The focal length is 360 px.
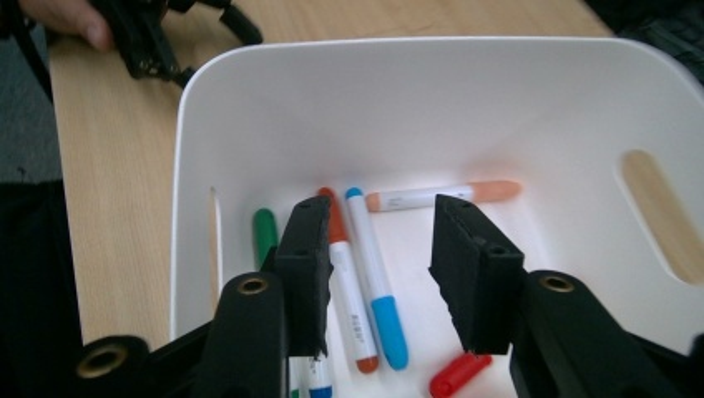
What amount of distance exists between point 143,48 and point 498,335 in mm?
304

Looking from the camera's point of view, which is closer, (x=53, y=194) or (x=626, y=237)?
(x=626, y=237)

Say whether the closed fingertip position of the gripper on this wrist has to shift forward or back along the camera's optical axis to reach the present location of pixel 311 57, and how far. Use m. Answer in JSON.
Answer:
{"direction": "forward", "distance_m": 0.061}

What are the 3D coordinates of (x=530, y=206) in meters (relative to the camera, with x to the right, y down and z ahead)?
(0.151, 0.006, 0.302)

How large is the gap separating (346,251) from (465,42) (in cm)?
15.2

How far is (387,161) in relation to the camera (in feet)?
0.90

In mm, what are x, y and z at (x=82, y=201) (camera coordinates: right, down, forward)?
(-205, 2, 273)

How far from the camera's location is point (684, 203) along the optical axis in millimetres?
197

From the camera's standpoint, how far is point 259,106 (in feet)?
0.63

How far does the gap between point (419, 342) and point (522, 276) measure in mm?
207

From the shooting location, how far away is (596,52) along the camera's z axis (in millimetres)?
200

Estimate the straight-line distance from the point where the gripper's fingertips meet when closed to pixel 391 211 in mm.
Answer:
185

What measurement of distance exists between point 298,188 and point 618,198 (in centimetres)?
22.0

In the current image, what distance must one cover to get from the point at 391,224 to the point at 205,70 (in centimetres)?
18.3

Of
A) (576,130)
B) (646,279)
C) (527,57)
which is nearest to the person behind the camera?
(527,57)

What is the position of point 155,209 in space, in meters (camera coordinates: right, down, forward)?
(-0.151, 0.008, 0.277)

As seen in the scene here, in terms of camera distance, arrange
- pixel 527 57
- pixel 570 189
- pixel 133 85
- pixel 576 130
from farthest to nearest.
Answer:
pixel 133 85 → pixel 570 189 → pixel 576 130 → pixel 527 57

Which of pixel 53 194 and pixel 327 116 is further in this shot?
pixel 53 194

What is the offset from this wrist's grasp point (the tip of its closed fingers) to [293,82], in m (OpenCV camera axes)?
(-0.039, -0.067, 0.072)

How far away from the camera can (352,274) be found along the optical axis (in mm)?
254

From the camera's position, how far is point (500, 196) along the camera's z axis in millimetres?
302

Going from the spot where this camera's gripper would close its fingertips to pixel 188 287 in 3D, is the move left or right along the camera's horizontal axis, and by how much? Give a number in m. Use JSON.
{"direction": "left", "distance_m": 0.066}

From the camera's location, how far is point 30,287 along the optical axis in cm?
27.8

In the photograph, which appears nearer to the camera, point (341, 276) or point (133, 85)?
point (341, 276)

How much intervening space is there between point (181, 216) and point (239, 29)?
27.6 centimetres

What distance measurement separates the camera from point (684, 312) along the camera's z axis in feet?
0.65

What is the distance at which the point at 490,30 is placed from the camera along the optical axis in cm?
41.6
